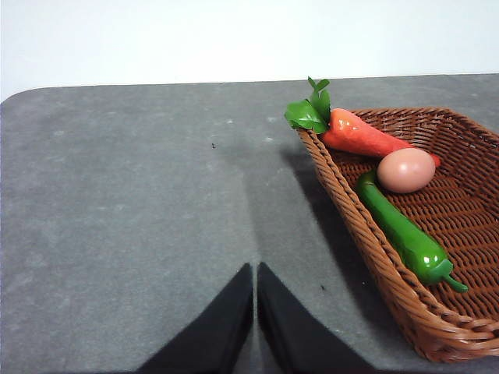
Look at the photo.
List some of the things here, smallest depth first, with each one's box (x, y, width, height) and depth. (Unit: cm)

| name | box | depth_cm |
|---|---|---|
| green chili pepper | [356, 170, 112, 122] | 25.1 |
| brown egg | [377, 148, 59, 45] | 34.1 |
| brown wicker basket | [298, 108, 201, 254] | 34.7 |
| orange carrot | [319, 108, 122, 59] | 37.1 |

